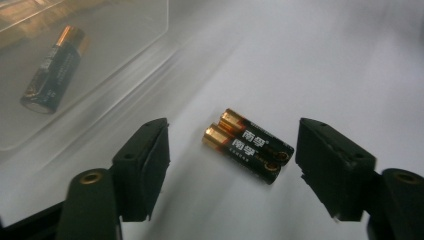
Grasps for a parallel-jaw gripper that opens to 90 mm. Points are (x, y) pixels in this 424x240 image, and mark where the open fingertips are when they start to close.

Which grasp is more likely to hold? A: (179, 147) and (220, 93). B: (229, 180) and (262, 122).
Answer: B

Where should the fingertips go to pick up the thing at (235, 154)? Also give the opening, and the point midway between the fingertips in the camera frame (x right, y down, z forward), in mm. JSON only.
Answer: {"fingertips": [[224, 178], [261, 120]], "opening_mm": 50, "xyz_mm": [21, 18, 142]}

